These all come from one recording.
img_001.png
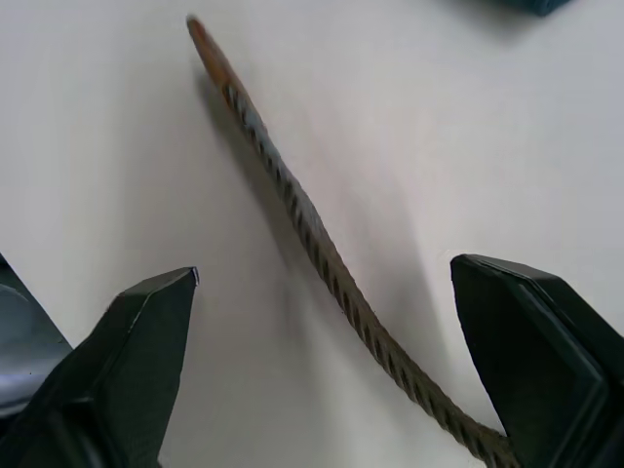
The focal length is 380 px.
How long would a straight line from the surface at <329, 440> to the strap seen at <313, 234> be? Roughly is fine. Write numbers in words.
two inches
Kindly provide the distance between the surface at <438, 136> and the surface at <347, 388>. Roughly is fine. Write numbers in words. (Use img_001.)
three inches
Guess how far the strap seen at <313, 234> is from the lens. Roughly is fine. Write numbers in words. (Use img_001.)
four inches
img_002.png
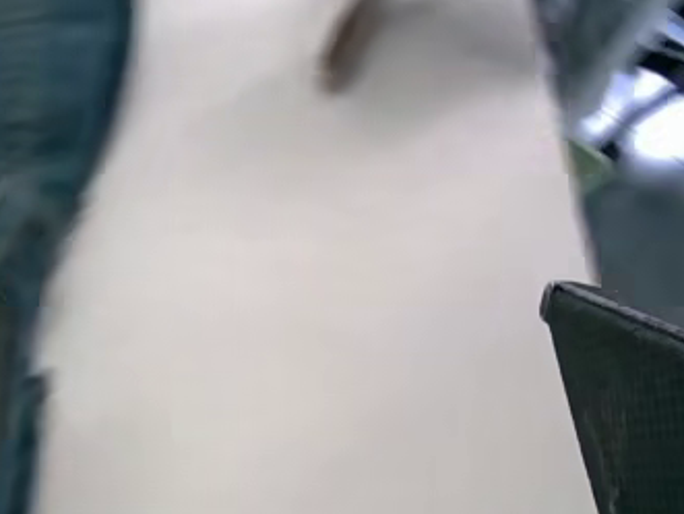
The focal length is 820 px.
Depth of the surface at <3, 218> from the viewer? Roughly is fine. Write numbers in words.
nine inches
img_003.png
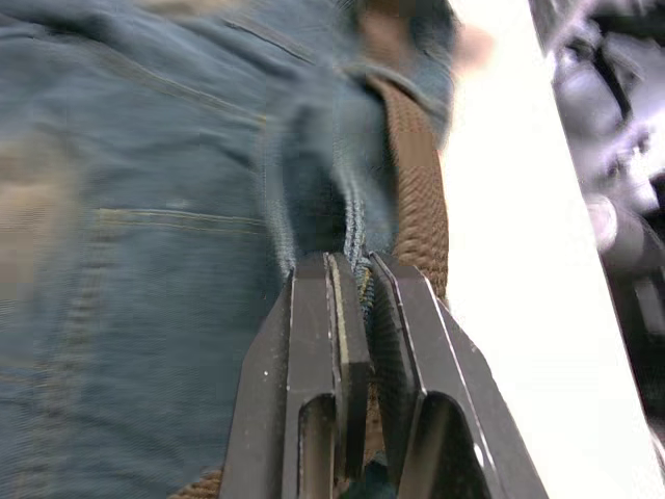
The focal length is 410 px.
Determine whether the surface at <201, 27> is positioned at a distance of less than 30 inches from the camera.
yes
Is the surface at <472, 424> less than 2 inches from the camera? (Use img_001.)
no
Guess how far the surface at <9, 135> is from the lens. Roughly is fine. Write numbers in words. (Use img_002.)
ten inches
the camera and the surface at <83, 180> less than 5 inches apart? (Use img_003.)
no
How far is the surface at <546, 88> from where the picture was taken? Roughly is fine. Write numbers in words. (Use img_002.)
sixteen inches
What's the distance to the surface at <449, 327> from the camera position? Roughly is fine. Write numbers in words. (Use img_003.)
three inches
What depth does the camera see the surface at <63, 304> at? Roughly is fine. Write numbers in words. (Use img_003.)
eight inches
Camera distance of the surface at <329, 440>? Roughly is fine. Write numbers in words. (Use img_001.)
four inches
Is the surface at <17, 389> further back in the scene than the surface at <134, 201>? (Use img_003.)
no
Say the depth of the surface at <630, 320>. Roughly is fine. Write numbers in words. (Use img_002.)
three inches
